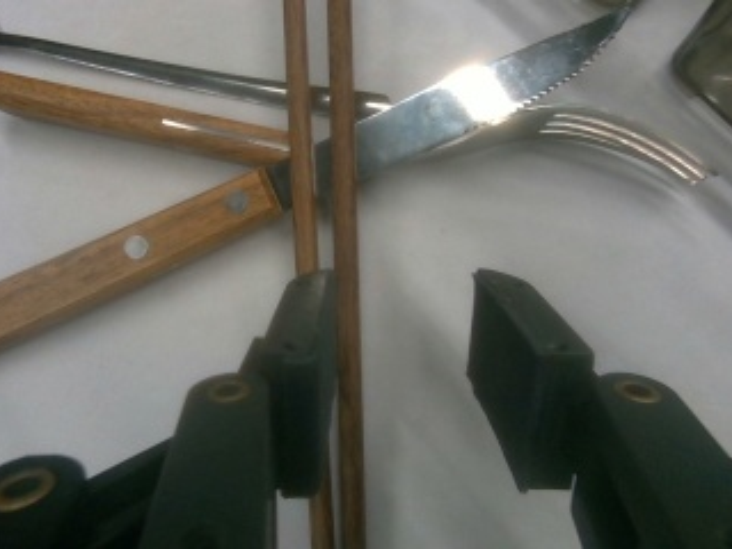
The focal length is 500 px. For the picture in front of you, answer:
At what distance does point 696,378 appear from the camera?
0.126 m

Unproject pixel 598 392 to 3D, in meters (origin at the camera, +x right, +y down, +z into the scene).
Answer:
(0.031, 0.016, 0.067)

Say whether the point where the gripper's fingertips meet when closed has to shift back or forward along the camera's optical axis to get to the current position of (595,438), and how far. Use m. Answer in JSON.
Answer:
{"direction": "back", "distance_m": 0.047}

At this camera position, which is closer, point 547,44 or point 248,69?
point 547,44

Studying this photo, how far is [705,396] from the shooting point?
124 millimetres

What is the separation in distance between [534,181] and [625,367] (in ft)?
0.184

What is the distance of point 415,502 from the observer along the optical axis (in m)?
0.118

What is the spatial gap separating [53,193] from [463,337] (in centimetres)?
12.5

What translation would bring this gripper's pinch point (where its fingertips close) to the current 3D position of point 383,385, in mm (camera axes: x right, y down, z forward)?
(-3, 22, 14)

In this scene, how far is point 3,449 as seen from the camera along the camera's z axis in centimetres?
12.3

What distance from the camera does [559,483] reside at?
0.075 m

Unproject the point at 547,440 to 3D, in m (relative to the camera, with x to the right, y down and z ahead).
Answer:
(0.027, 0.024, 0.073)

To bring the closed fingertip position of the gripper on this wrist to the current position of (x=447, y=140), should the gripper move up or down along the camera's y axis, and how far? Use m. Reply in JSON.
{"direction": "up", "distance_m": 0.042}

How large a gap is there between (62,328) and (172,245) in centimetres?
4.0

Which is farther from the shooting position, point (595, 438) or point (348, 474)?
point (348, 474)

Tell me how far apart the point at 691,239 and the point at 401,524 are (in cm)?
10.9

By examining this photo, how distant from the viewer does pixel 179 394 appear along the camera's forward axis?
12.7cm

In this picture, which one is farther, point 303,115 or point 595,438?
point 303,115

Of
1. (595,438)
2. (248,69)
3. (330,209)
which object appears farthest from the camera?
(248,69)

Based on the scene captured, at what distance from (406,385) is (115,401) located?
7.5 centimetres

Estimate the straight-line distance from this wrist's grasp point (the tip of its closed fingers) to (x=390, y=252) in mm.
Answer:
28

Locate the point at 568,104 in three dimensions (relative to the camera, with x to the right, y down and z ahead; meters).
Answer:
(0.062, -0.052, 0.151)

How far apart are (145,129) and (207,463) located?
111 millimetres

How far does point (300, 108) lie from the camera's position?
130mm

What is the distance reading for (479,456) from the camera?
121 millimetres

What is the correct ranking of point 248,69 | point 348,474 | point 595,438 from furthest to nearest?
point 248,69 > point 348,474 > point 595,438

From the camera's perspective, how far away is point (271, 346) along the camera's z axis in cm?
7.3
